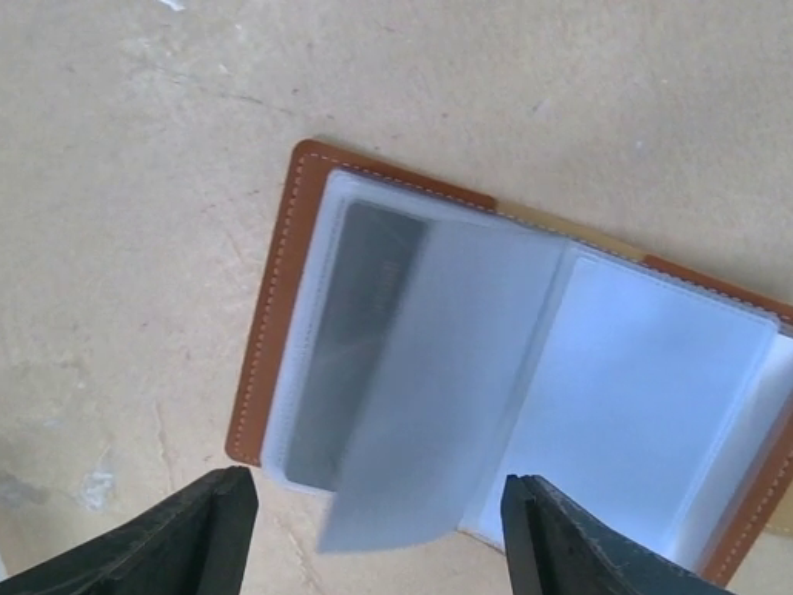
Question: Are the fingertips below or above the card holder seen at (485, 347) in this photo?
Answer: below

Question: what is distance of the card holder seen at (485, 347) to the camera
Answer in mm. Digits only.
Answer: 175

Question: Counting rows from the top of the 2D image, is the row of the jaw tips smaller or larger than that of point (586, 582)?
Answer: smaller

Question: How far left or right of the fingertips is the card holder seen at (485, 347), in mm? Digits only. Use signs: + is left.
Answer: -27

